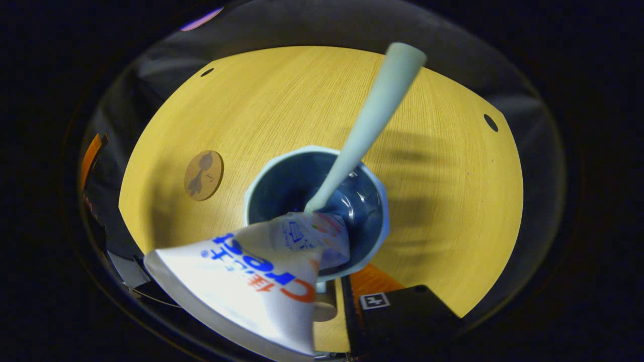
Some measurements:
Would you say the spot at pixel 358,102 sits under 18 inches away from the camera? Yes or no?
yes

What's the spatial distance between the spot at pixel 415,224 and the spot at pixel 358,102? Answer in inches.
8.0

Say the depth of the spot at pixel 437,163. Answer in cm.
17.7

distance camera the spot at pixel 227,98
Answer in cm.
22.8

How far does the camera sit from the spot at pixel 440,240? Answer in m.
0.153

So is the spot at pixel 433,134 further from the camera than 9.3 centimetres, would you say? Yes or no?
yes

